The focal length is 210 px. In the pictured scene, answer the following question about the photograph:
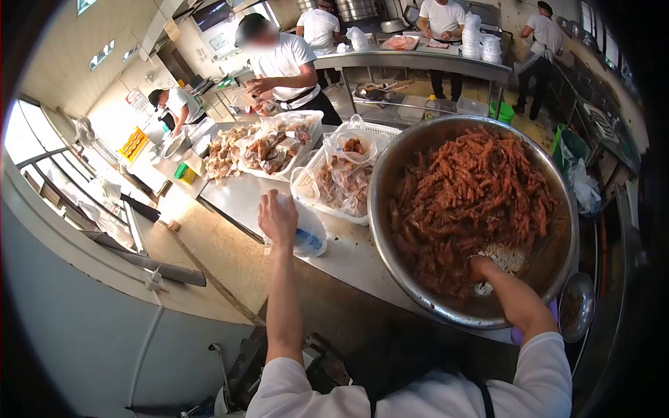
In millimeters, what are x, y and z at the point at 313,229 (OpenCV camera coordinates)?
(-38, 78, 616)

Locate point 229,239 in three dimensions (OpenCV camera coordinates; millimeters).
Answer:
(-1033, 394, 2070)

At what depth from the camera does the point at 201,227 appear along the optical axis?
2.360 metres

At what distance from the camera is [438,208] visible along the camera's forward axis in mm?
573

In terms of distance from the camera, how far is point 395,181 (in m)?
0.660

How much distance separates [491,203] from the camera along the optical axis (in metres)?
0.491

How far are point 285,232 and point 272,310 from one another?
7.07 inches

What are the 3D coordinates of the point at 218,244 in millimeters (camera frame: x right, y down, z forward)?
(-1193, 459, 2106)

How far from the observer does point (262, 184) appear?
3.633 feet

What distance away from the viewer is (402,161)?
679 millimetres

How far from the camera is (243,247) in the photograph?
1.959 m

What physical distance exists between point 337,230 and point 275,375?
1.910ft

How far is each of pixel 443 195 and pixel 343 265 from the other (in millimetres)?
403

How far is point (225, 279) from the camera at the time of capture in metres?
1.852

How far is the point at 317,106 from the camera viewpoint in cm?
129.7

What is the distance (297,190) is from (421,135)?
481 mm
